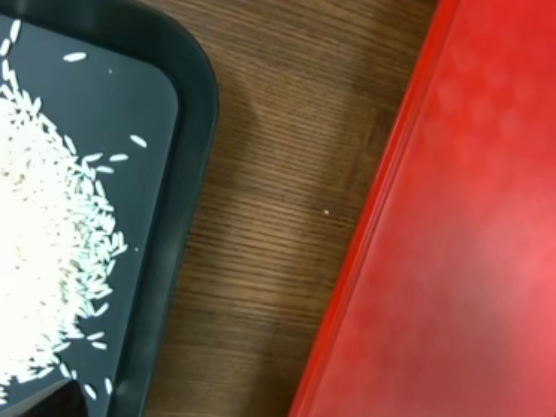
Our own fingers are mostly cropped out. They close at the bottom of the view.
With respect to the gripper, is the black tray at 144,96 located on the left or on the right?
Left!
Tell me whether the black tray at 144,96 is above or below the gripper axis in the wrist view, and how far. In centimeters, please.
Roughly 4.0cm up.
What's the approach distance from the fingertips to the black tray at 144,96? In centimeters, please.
10.7cm more.
